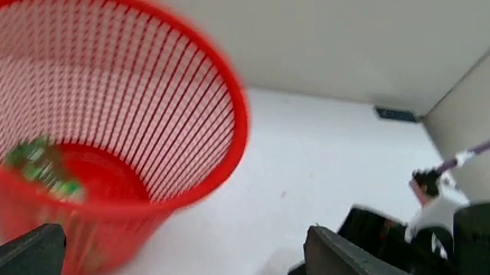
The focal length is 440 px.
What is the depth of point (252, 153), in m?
0.669
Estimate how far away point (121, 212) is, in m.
0.301
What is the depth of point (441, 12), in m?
0.718
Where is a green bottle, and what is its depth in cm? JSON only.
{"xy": [47, 167], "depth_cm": 48.7}
